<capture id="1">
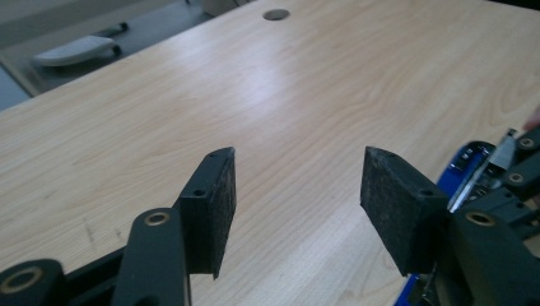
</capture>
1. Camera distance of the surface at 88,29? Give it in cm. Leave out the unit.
115.0
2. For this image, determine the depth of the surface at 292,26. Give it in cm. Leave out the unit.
46.4
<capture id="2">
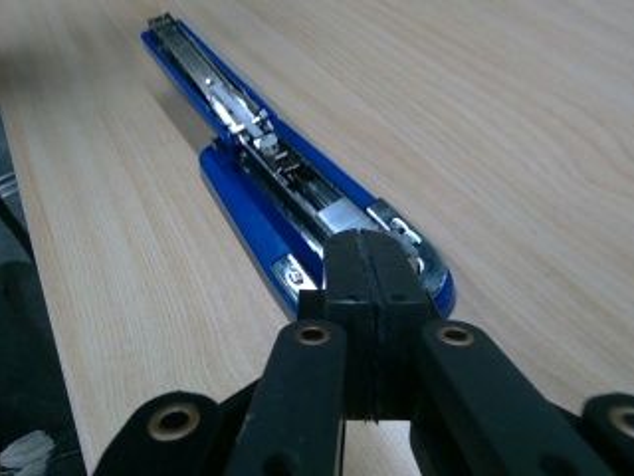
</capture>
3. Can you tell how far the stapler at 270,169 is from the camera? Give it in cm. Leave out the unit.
17.2
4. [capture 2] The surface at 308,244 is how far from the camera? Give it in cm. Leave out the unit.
15.9
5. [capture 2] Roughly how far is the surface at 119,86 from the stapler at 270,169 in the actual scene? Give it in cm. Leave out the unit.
16.7
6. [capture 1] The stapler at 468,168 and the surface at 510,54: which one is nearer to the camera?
stapler at 468,168
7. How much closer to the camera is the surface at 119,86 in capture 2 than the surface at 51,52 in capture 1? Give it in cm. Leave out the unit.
119.0
